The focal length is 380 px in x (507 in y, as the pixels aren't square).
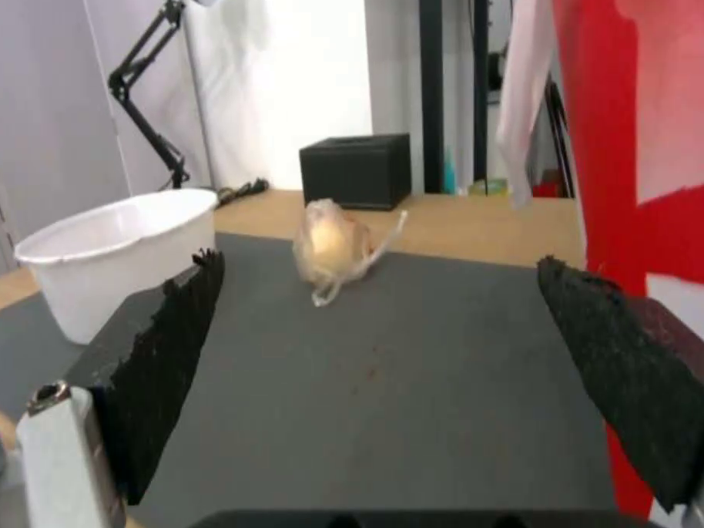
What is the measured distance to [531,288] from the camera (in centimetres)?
43.7

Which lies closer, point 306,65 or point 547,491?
point 547,491

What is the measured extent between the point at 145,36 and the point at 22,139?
41.0 centimetres

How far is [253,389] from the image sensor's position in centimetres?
35.7

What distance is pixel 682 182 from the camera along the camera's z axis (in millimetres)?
130

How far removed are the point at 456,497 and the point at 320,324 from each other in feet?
0.73

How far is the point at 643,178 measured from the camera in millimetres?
143

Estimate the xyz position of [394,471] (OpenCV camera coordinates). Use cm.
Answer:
(3.1, 11.1, 26.8)

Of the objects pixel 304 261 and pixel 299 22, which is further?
pixel 299 22

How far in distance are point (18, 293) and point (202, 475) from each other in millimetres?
533

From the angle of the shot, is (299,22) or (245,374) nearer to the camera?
(245,374)

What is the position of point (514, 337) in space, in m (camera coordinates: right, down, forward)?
(0.159, 0.055, 0.368)

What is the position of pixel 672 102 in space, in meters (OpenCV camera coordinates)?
(0.111, -0.042, 0.130)

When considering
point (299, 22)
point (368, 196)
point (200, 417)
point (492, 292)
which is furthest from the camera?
point (299, 22)

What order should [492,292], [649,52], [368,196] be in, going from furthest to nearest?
1. [368,196]
2. [492,292]
3. [649,52]

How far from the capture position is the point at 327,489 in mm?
263

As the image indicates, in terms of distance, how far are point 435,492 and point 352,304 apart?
23.1cm

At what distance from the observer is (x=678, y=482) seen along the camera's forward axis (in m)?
0.07

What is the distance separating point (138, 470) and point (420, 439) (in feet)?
0.78

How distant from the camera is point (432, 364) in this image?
35.3cm

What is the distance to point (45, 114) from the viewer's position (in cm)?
100.3

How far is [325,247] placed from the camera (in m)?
0.48

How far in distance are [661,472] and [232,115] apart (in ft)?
3.55
